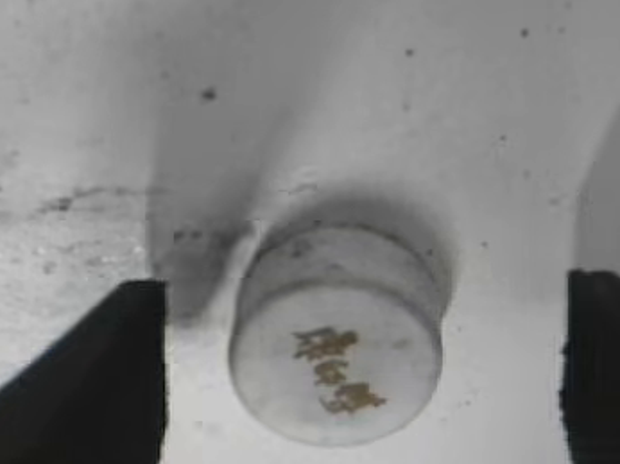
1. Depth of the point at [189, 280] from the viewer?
It's roughly 0.126 m from the lens.
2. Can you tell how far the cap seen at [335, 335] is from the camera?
I'd estimate 0.114 m.
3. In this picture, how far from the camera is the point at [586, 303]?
Close to 0.107 m.
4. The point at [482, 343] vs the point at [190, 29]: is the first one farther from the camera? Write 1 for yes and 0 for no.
1
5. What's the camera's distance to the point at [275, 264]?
0.118 m, roughly.
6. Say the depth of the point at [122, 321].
Its depth is about 0.106 m.
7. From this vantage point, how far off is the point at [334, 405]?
It's roughly 0.121 m from the lens.
